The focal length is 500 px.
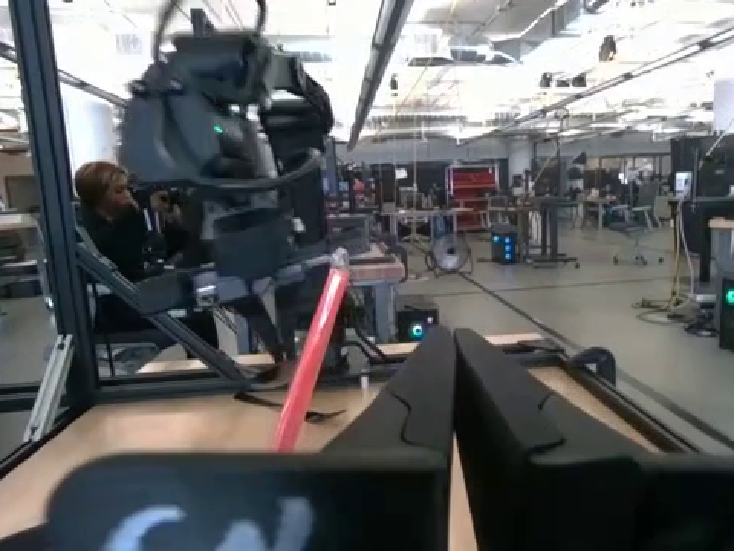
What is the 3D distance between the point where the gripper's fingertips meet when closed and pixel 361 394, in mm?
658

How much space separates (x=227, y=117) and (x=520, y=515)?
35.2 centimetres

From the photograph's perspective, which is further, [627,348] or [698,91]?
[698,91]

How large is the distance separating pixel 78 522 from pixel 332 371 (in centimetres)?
77.5

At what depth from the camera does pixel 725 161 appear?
3.238 metres

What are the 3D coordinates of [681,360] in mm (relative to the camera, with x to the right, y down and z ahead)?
(1789, 483, 2662)

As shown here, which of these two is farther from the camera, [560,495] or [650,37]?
[650,37]

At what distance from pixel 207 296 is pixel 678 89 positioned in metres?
5.380

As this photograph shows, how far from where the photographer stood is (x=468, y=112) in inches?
191.41

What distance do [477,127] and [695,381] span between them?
3.286m

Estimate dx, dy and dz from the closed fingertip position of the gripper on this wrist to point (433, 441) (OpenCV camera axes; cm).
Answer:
(-1.2, 0.2, -5.0)

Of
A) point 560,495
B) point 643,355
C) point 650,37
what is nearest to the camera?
point 560,495

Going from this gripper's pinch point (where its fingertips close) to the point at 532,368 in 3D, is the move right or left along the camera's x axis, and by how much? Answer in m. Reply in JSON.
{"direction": "right", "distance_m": 0.252}

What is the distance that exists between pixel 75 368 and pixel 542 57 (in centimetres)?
496.3

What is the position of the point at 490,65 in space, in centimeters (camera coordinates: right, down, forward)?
(120.4, -204.6, 469.5)

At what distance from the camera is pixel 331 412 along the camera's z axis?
691 millimetres

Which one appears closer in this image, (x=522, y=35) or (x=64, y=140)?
(x=64, y=140)

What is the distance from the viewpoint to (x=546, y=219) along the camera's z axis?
485.0 cm

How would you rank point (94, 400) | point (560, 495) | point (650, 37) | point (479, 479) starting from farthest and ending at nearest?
point (650, 37)
point (94, 400)
point (479, 479)
point (560, 495)

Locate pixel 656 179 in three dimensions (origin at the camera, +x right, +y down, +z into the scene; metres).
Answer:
(2.848, -0.939, 4.604)

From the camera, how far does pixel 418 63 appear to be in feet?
15.624

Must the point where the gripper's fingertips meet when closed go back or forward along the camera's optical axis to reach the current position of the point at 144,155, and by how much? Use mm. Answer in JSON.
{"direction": "forward", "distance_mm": 226}

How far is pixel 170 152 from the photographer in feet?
1.103

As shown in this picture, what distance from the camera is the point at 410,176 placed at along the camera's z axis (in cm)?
482.5

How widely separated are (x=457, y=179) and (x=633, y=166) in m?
1.743

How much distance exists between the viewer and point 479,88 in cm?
477.7

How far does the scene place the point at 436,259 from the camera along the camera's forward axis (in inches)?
190.74
